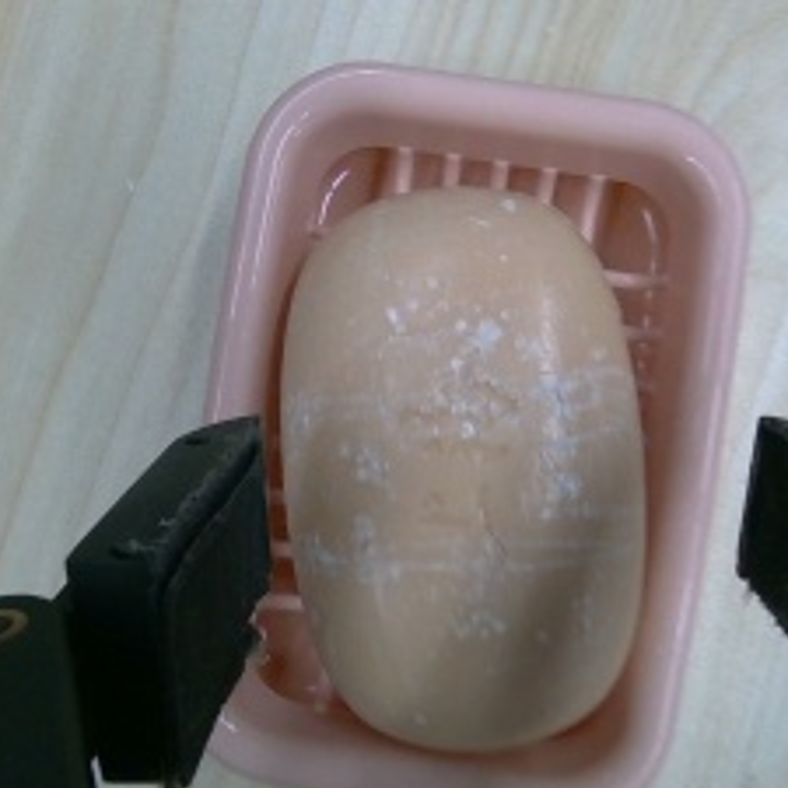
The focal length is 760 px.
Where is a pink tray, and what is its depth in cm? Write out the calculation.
Position in the image: (376, 131)
Endpoints: (210, 406), (712, 482)
Span in pixels = √((712 − 210)² + (482 − 406)²) = 508 px
Actual span ≈ 8.5 cm
Distance = focal length × actual span ÷ span in pixels = 760 × 8.5 ÷ 508 = 12.7 cm
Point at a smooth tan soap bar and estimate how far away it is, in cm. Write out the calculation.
Position in the image: (460, 394)
Endpoints: (462, 190), (462, 747)
Span in pixels = 747 − 190 = 557 px
Actual span ≈ 8.8 cm
Distance = focal length × actual span ÷ span in pixels = 760 × 8.8 ÷ 557 = 12.0 cm
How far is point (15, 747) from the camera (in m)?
0.053
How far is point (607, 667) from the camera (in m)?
0.121
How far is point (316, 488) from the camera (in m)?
0.117
